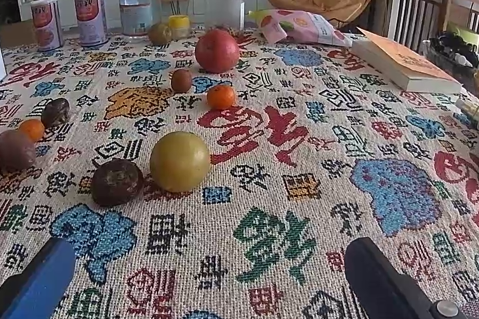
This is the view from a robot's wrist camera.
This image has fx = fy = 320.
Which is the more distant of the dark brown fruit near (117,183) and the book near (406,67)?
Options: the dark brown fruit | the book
the book

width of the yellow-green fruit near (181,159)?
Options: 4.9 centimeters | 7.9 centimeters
4.9 centimeters

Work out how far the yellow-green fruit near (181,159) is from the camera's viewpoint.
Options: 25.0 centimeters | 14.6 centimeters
25.0 centimeters

